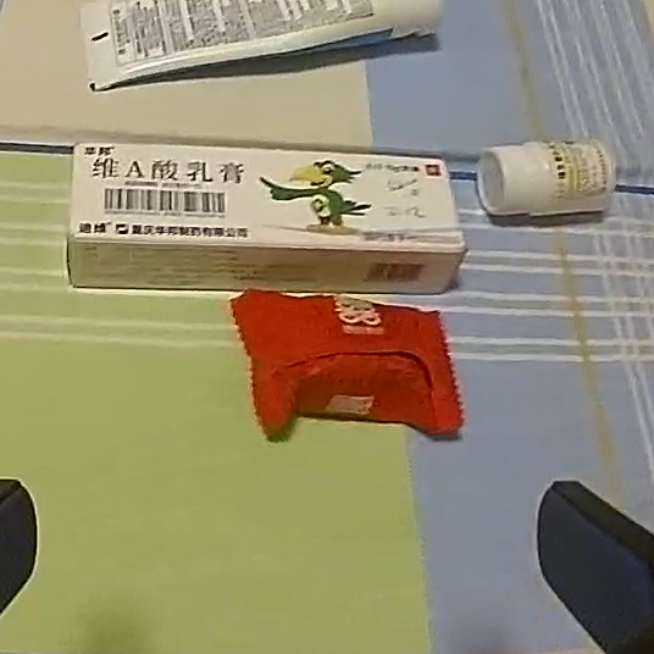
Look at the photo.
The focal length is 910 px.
To place the small white pill bottle at (x=546, y=177) at the white cardboard ointment carton at (x=269, y=220), which direction across the image would it travel, left or right? Format: JSON
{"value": "left"}
In the image, should the red foil sachet at (x=345, y=361) move up or down to reach the small white pill bottle at (x=546, y=177)? Format: JSON
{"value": "up"}
So in this shot, is the white squeezed tube at (x=256, y=27) right or left of the small white pill bottle at (x=546, y=177)? Format: JSON
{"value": "left"}
In the frame, is the red foil sachet at (x=345, y=361) to the right or to the left of the small white pill bottle at (x=546, y=177)? Format: JSON
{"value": "left"}
Starting from the white cardboard ointment carton at (x=269, y=220), which way in the image do you go to reach the white squeezed tube at (x=256, y=27): up or down? Format: JSON
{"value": "up"}
Would the gripper, opening to 7 centimetres, be too small for the small white pill bottle at (x=546, y=177)? Format: JSON
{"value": false}
Is the red foil sachet at (x=345, y=361) less than 9 centimetres in width? Format: JSON
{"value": true}
